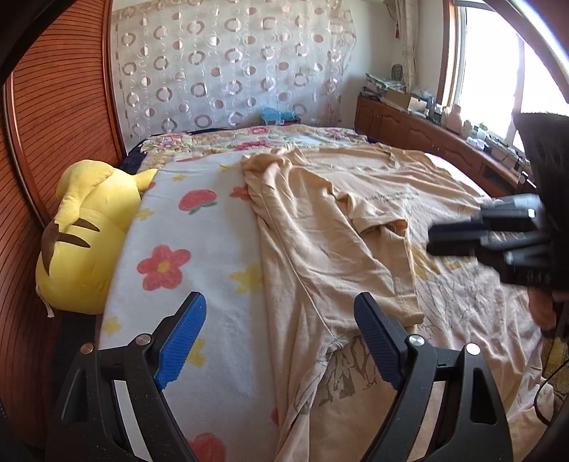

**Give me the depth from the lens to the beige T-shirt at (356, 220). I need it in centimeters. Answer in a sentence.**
From where the picture was taken, the beige T-shirt at (356, 220) is about 21.6 centimetres away.

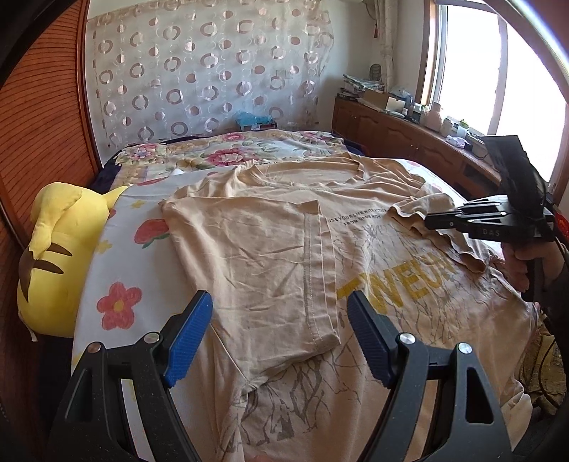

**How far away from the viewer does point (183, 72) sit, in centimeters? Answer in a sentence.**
In camera coordinates, point (183, 72) has a depth of 125.5 centimetres.

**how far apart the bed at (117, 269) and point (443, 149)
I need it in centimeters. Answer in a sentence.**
The 3D distance between the bed at (117, 269) and point (443, 149) comes to 150.9 centimetres.

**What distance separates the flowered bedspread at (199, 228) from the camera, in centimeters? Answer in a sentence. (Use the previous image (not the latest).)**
Relative to the camera, the flowered bedspread at (199, 228) sits at a depth of 21.0 centimetres.

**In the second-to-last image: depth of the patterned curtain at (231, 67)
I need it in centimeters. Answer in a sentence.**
In camera coordinates, the patterned curtain at (231, 67) has a depth of 137.7 centimetres.

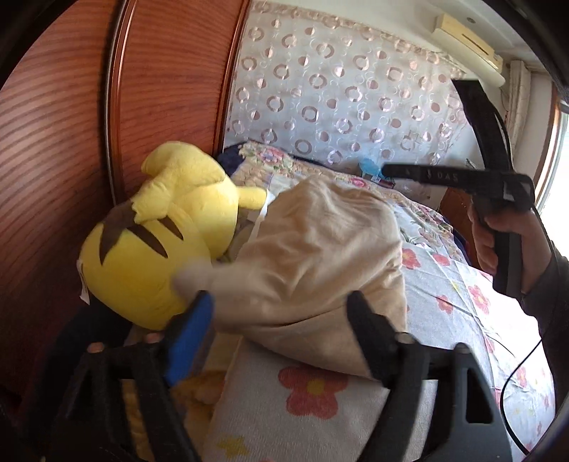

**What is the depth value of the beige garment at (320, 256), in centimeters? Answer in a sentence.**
In this image, the depth of the beige garment at (320, 256) is roughly 17.6 centimetres.

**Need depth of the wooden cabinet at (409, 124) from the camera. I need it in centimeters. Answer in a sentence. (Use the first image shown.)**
From the lens, the wooden cabinet at (409, 124) is about 127.7 centimetres away.

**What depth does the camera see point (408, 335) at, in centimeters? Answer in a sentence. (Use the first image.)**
Point (408, 335) sits 7.2 centimetres from the camera.

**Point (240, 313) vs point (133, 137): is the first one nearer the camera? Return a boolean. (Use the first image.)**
True

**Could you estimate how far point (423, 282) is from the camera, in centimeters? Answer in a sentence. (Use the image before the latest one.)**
The depth of point (423, 282) is 18.6 centimetres.

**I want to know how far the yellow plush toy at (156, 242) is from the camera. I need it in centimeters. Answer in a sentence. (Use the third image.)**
Along the camera's viewing axis, the yellow plush toy at (156, 242) is 28.4 centimetres out.

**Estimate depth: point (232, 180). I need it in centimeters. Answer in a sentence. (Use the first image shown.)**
The distance from the camera to point (232, 180) is 27.7 centimetres.

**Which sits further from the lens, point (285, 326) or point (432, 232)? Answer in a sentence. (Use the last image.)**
Of the two, point (432, 232) and point (285, 326), the farther is point (432, 232).

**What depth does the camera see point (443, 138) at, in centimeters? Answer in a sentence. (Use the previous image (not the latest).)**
The depth of point (443, 138) is 102.4 centimetres.

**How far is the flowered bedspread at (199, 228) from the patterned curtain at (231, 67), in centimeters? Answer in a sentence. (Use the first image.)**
The distance from the flowered bedspread at (199, 228) to the patterned curtain at (231, 67) is 184.7 centimetres.

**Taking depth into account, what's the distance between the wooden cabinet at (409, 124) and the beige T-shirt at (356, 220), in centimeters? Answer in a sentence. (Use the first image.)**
The wooden cabinet at (409, 124) and the beige T-shirt at (356, 220) are 162.5 centimetres apart.

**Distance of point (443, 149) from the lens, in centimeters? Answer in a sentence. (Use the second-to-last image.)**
The z-distance from the camera to point (443, 149) is 96.8 centimetres.

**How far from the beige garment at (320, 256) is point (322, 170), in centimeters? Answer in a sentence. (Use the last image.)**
The real-world distance between point (322, 170) and the beige garment at (320, 256) is approximately 109.6 centimetres.

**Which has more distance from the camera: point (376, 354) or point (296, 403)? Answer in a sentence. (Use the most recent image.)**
Comparing how far point (296, 403) and point (376, 354) are from the camera, the farther is point (296, 403).

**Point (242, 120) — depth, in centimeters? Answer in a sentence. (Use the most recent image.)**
The distance between the lens and point (242, 120) is 169.8 centimetres.

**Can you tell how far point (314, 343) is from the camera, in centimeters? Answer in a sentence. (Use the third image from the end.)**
In camera coordinates, point (314, 343) has a depth of 12.0 centimetres.

